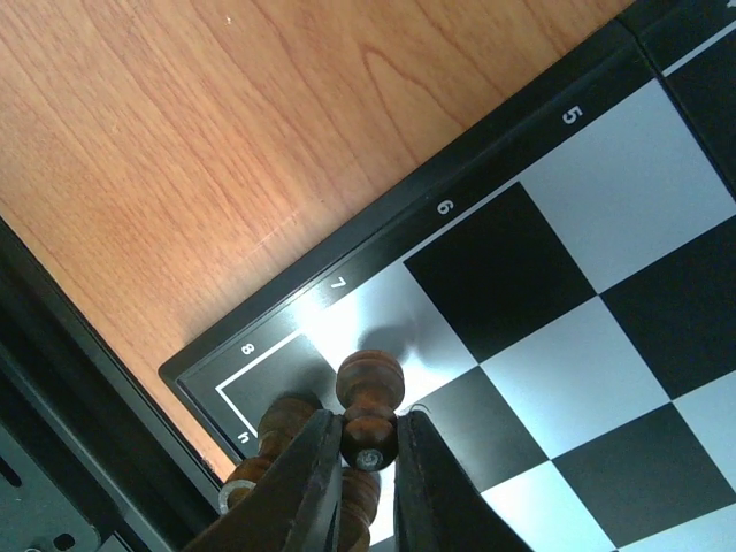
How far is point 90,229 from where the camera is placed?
138 millimetres

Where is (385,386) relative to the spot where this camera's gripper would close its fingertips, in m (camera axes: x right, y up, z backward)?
(0.003, 0.009, -0.005)

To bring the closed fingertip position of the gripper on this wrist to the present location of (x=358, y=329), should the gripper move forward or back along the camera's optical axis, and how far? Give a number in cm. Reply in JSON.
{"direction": "forward", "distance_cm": 1.8}

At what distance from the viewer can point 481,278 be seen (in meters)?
0.10

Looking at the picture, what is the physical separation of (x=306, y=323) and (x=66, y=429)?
120 millimetres

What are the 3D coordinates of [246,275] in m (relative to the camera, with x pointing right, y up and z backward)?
(-0.036, 0.000, -0.133)

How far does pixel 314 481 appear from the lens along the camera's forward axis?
0.212 feet

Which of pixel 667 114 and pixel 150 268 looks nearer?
pixel 667 114

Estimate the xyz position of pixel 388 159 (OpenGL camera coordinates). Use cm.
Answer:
(0.5, 3.0, -11.7)

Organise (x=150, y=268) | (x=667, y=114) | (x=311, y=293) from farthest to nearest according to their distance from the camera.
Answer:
(x=150, y=268) > (x=311, y=293) > (x=667, y=114)

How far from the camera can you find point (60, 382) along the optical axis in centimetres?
17.6

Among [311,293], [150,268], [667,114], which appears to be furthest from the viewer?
[150,268]

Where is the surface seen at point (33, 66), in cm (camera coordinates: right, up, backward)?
(-9.6, 6.0, -12.7)

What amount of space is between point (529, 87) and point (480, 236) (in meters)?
0.03

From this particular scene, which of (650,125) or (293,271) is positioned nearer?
(650,125)

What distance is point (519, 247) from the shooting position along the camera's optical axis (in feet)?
0.33

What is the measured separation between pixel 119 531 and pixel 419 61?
20.4 cm

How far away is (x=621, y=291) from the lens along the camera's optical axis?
10.0cm

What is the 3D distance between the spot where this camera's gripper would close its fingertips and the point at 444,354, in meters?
0.03

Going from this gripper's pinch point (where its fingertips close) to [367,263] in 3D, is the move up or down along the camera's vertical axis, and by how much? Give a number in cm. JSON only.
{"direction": "up", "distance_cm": 3.7}

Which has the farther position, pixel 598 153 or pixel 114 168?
pixel 114 168

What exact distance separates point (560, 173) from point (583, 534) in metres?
0.09

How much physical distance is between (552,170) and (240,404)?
0.10 metres

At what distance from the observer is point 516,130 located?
0.313ft

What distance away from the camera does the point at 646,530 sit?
11.4 cm

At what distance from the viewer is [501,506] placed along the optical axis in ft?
0.39
